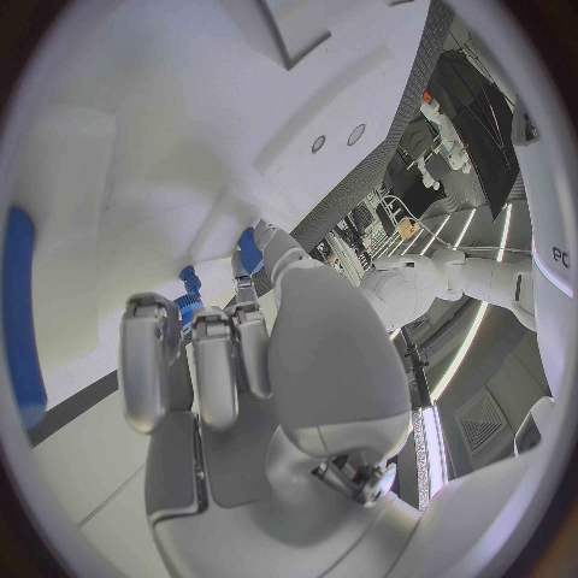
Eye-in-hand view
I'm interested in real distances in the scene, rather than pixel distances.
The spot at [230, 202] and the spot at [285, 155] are 45 millimetres apart.
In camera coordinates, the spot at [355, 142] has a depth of 132 millimetres.
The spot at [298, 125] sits 79 millimetres from the camera.
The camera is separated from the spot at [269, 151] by 85 millimetres.
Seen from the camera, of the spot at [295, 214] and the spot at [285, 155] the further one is the spot at [295, 214].
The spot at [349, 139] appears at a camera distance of 120 millimetres.
